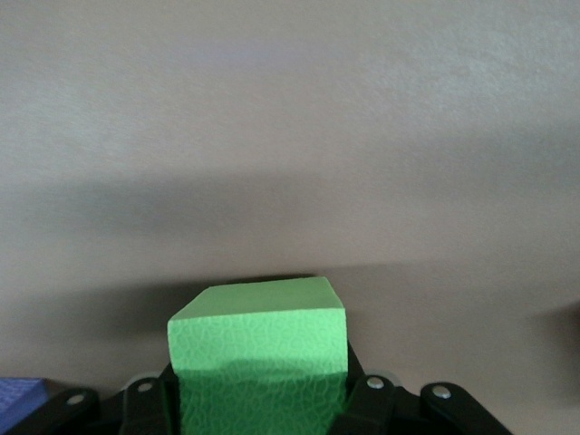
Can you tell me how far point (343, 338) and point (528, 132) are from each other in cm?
13.1

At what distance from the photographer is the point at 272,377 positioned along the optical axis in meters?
0.11

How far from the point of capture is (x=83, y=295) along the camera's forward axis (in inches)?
7.58

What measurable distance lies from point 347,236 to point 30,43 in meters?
0.18

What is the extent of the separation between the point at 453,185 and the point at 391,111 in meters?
0.05

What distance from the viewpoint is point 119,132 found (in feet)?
0.56

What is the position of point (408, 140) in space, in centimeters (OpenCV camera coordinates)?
(5.5, -3.7, 16.5)

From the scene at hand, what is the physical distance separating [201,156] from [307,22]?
0.08m

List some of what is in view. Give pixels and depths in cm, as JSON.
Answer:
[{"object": "green block", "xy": [258, 350], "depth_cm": 11.0}]

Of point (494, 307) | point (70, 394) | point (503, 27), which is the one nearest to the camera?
point (70, 394)

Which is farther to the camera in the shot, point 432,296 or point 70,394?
point 432,296

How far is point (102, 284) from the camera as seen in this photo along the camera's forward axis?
0.624 ft

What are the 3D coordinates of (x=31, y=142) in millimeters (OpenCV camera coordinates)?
(-132, -38, 175)

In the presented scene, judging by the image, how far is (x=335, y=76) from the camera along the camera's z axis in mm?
161

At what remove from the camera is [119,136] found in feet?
0.57

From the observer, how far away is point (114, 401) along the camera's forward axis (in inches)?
4.43

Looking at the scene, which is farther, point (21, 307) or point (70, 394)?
point (21, 307)

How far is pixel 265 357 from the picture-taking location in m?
0.11
